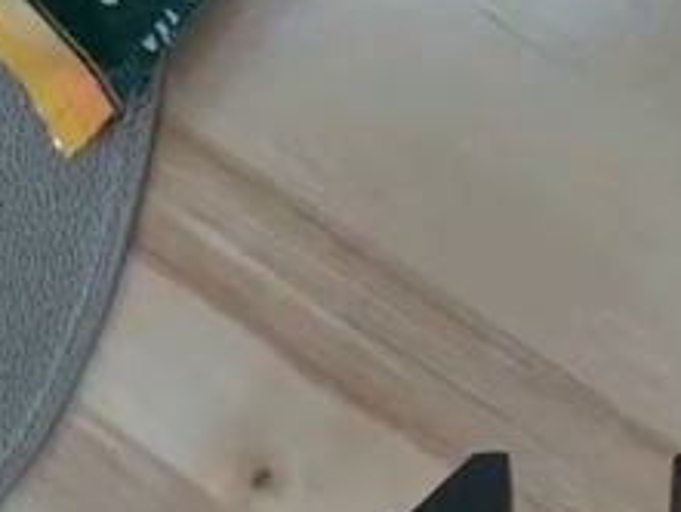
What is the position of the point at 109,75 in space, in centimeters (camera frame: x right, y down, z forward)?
(-3.2, -2.6, 15.4)

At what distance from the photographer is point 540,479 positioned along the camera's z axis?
0.15m

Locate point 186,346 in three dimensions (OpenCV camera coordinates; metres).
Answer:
(-0.024, 0.015, 0.169)

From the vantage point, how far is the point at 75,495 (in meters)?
0.19

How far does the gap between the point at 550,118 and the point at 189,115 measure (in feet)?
0.18

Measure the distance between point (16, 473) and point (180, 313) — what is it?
0.05m

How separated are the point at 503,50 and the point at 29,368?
100 mm

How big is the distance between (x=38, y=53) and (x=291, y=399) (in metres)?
0.06

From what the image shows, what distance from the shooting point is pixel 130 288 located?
0.17m

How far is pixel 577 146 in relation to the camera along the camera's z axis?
0.438ft

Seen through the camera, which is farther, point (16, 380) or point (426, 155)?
point (16, 380)

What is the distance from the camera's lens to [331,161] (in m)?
0.15

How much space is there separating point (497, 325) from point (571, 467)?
0.03m

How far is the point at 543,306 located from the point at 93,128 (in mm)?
72

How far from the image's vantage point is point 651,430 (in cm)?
14.0

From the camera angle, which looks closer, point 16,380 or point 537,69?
point 537,69

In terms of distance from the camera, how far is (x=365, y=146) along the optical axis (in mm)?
146

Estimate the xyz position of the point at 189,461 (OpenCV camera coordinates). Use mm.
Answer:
(-25, 35, 175)

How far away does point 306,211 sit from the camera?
0.503 feet

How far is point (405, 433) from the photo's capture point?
157 millimetres
